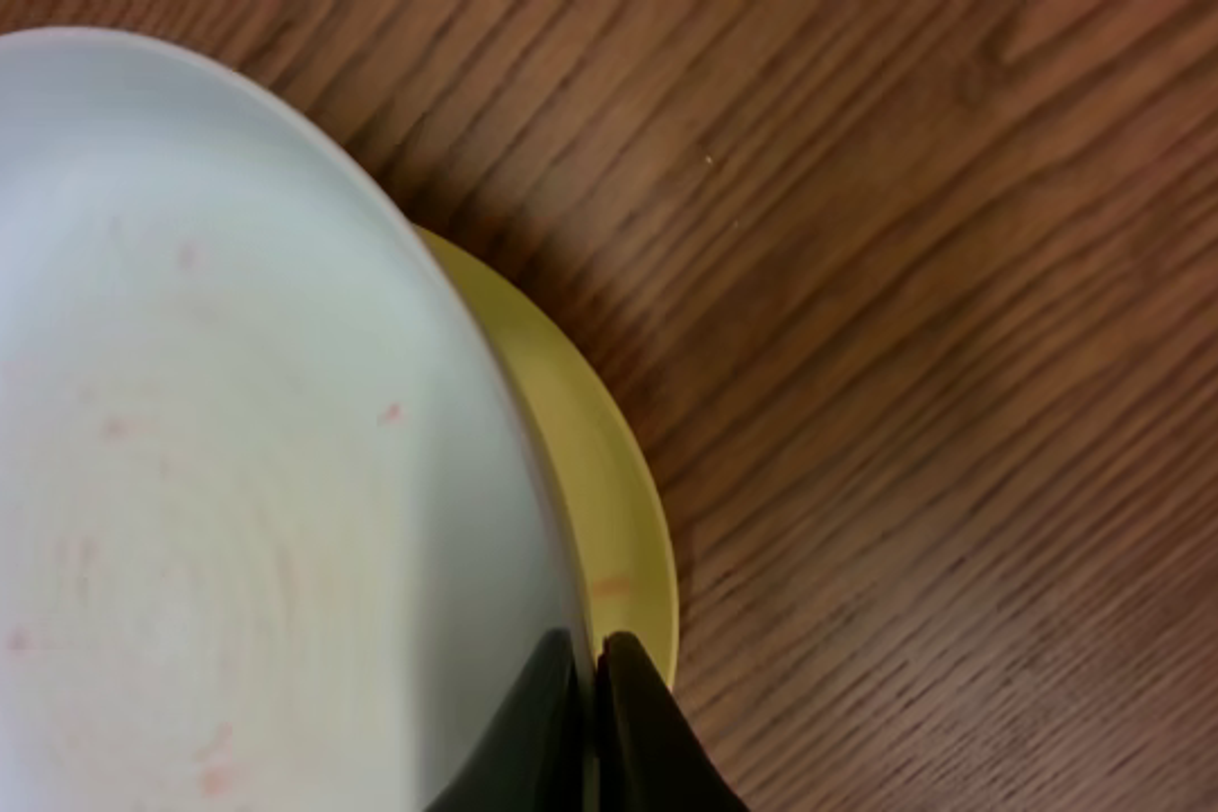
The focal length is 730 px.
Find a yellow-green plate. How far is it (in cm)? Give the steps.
Position in the image: (601, 470)
Opposite edges: (506, 283), (672, 678)
Apparent size = sqrt((672 - 506)^2 + (678 - 283)^2) = 428 px
True size ≈ 9.7 cm
Depth = focal length * true size / apparent size = 730 * 9.7 / 428 = 16.5 cm
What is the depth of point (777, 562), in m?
0.169
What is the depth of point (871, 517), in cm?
16.4
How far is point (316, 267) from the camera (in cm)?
11.6
